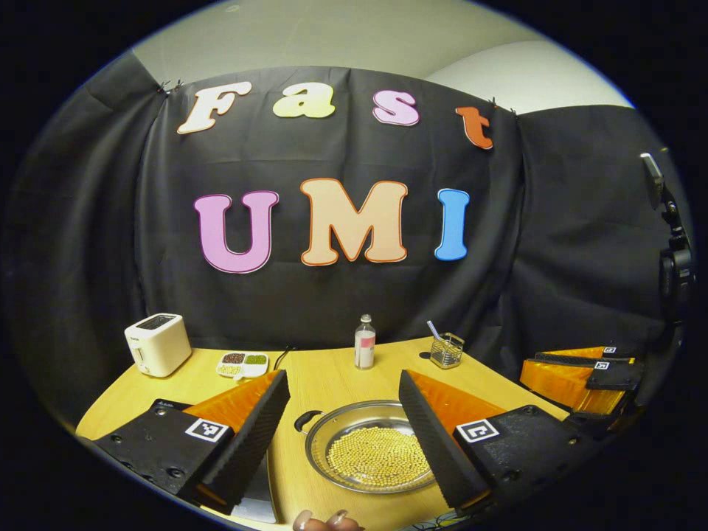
How far from point (436, 199) is the white toaster seen at (157, 343) (centimeters)? Just the number. Answer: 100.8
How far does the camera sit from point (431, 248) (centimeters)? Just the number. Answer: 77.3
Which one is more distant from the lens: point (397, 341) or the white toaster seen at (157, 343)? Answer: point (397, 341)
Let me know whether point (467, 207) is farther from the camera than 34 centimetres. Answer: yes
depth of point (404, 139)
[centimeters] Just the number. Answer: 72.2
Point (313, 128) is how far from point (404, 139) (centimeters)? Just the number. Answer: 32.3
Give me the depth of point (339, 113). [centimeters] Just the number. Answer: 67.0
Report the depth value at point (436, 199). [centimeters] Just the number. Answer: 75.7
